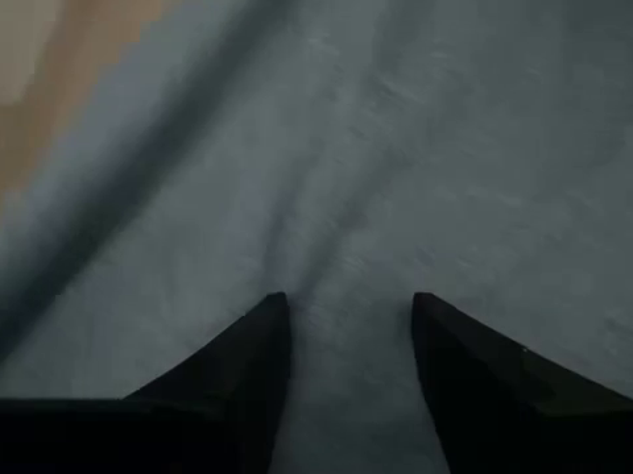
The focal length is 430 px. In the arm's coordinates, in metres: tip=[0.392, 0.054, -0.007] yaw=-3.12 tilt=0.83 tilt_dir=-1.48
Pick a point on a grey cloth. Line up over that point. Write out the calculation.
Grey cloth: at (351, 153)
Going straight down, the gripper lands at: (352, 313)
Gap right in the picture: about 0.001 m
Gap up in the picture: about 0.048 m
Picture right, in the arm's axes = (cos(yaw), sin(yaw)) = (cos(-3.12), sin(-3.12)) = (-1.000, -0.022)
Picture up, in the arm's axes = (-sin(yaw), cos(yaw)) = (0.022, -1.000)
Move = gap right * picture right + gap up * picture up = 0.001 * (-1.000, -0.022) + 0.048 * (0.022, -1.000) = (0.000, -0.048) m
Goal = tip + move = (0.392, 0.054) + (0.000, -0.048) = (0.392, 0.006) m
Length of the move = sqrt(0.000^2 + (-0.048)^2) = 0.048 m
Lined up before moving (within 0.02 m)? 0.048 >= 0.02, so no
